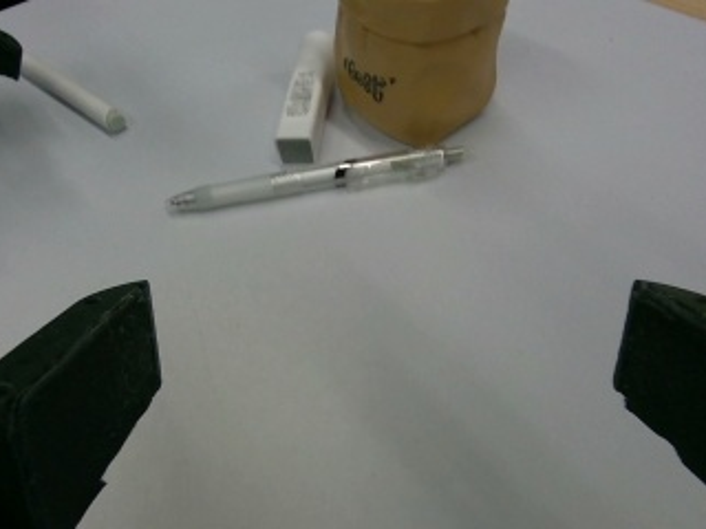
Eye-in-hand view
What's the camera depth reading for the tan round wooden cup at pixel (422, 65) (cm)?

21.2cm

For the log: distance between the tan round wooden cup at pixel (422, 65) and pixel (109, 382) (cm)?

18.7cm

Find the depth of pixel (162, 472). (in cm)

16.6cm

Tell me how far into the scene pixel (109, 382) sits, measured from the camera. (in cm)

7.4cm

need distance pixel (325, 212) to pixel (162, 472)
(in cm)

12.8cm

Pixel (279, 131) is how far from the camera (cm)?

23.7cm

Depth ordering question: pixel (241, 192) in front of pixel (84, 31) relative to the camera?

Yes

